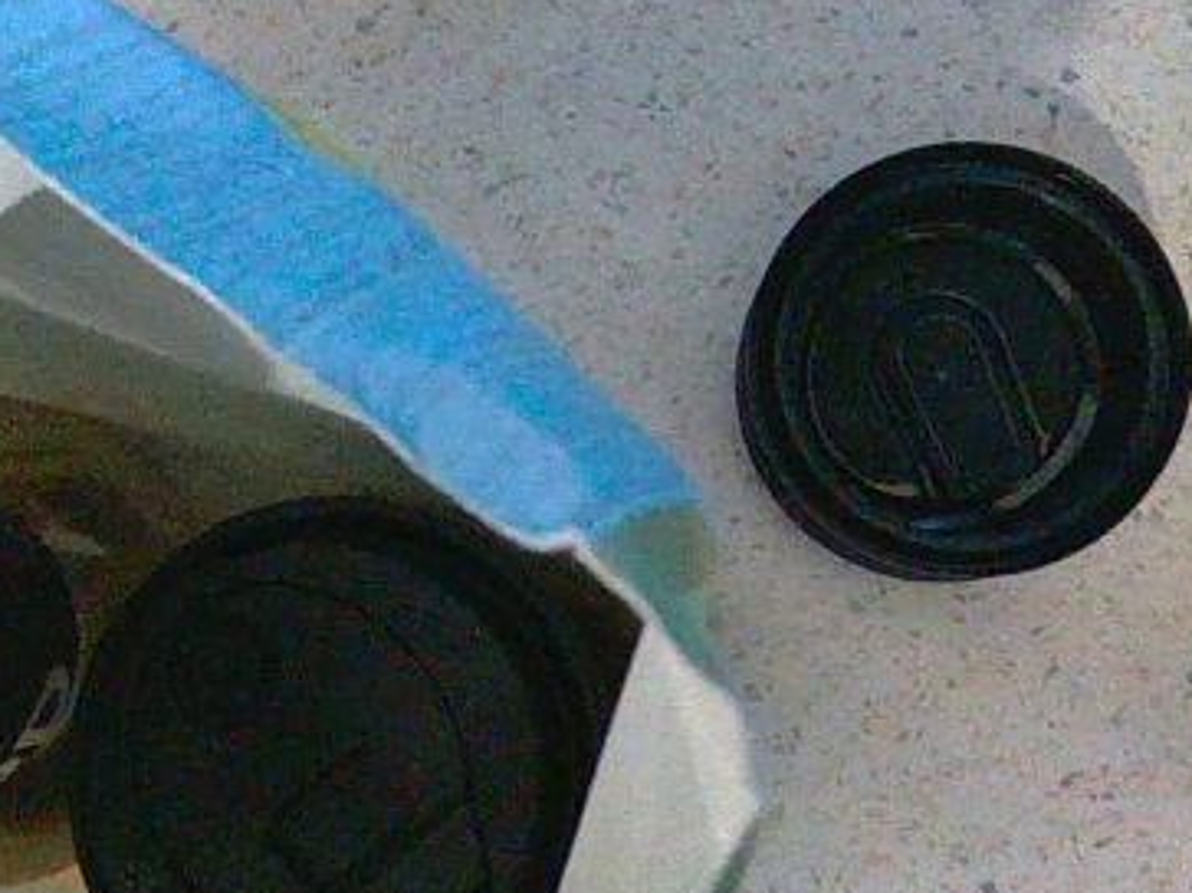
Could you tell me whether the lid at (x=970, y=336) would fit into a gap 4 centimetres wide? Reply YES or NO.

NO

